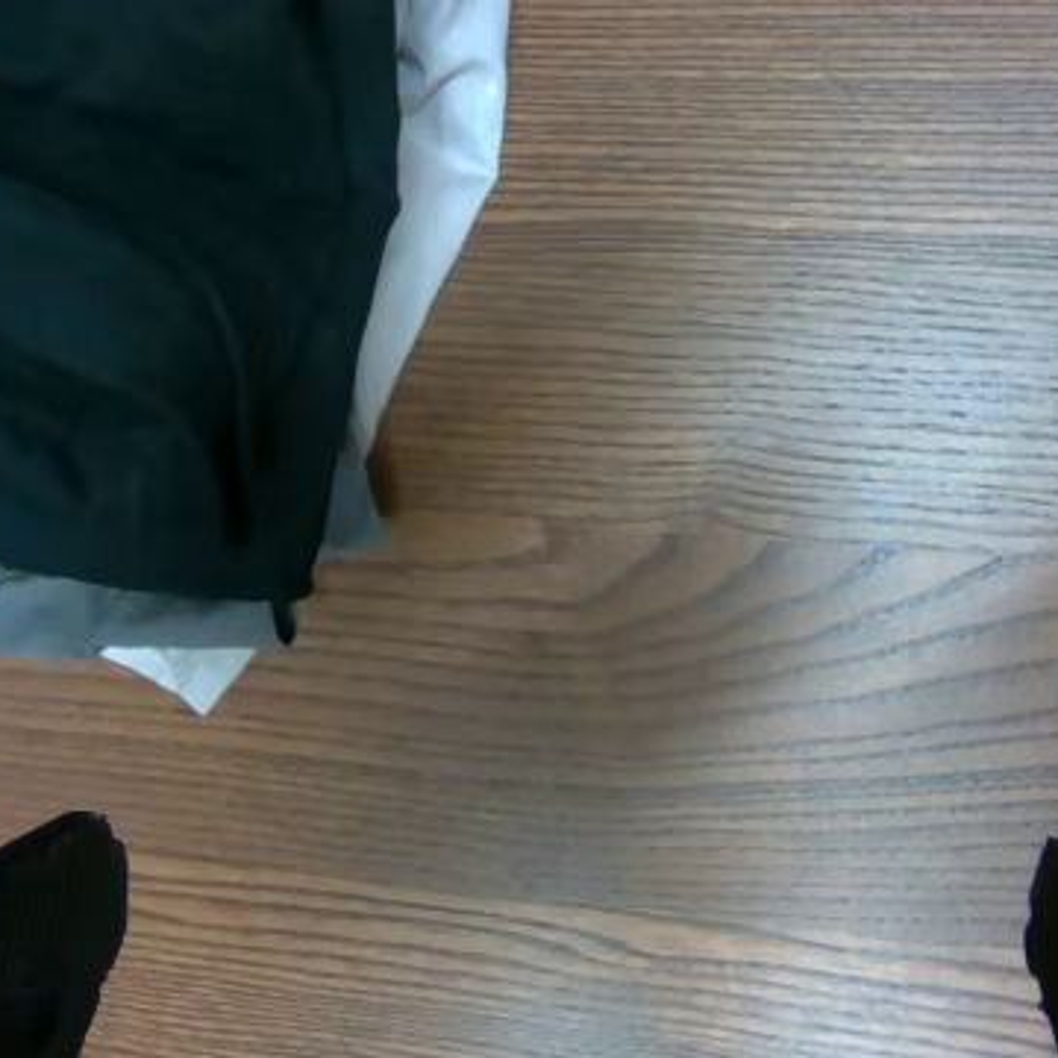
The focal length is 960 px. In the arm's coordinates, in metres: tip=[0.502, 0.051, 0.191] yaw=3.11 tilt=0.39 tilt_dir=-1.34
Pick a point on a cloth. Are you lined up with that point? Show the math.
Cloth: pixel (445, 54)
Spot straight below the gripper: (650, 593)
Offset right in the picture ≈ -0.056 m
Offset up in the picture ≈ 0.149 m
Picture right, in the arm's axes = (cos(yaw), sin(yaw)) = (cos(3.11), sin(3.11)) = (-1.000, 0.032)
Picture up, in the arm's axes = (-sin(yaw), cos(yaw)) = (-0.032, -1.000)
Move = offset right · picture right + offset up · picture up = -0.056 · (-1.000, 0.032) + 0.149 · (-0.032, -1.000) = (0.051, -0.151) m
New position = tip + move = (0.502, 0.051) + (0.051, -0.151) = (0.553, -0.100) m
Length of the move = √(0.051² + (-0.151)²) = 0.159 m
Lined up (within 0.02 m)? 0.159 ≥ 0.02, so no
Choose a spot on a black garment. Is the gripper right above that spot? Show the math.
Black garment: pixel (130, 180)
Spot straight below the gripper: (650, 593)
Offset right in the picture ≈ -0.100 m
Offset up in the picture ≈ 0.096 m
Picture right, in the arm's axes = (cos(yaw), sin(yaw)) = (cos(3.11), sin(3.11)) = (-1.000, 0.032)
Picture up, in the arm's axes = (-sin(yaw), cos(yaw)) = (-0.032, -1.000)
Move = offset right · picture right + offset up · picture up = -0.100 · (-1.000, 0.032) + 0.096 · (-0.032, -1.000) = (0.097, -0.099) m
New position = tip + move = (0.502, 0.051) + (0.097, -0.099) = (0.599, -0.048) m
Length of the move = √(0.097² + (-0.099)²) = 0.139 m
Lined up (within 0.02 m)? 0.139 ≥ 0.02, so no
